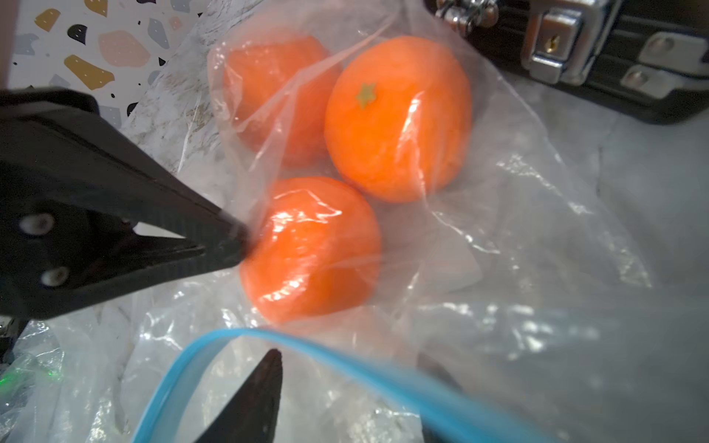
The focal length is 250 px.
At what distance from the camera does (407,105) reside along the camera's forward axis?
0.348 ft

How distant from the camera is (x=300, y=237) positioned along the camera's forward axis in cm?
10.4

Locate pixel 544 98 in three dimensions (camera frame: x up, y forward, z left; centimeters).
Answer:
(5.9, 13.0, -10.2)

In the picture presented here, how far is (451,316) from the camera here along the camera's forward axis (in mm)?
120

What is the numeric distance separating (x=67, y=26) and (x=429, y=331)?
606 mm

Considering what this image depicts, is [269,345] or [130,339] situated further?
[130,339]

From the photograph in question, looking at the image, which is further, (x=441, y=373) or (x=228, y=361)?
(x=228, y=361)

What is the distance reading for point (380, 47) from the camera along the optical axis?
120 millimetres

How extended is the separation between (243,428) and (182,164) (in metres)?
0.286

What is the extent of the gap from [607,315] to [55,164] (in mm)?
193

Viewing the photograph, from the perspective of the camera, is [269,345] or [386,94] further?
[269,345]

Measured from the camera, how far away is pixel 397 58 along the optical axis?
11.2cm

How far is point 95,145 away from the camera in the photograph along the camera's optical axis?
3.10 inches

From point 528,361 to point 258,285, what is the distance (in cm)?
11.7

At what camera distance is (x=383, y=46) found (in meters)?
0.119

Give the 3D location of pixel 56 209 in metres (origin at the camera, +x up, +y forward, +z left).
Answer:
(0.003, 0.081, 0.096)

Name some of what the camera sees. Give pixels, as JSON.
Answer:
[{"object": "blue zip strip", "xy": [305, 345]}]

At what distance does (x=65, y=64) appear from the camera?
0.384 metres
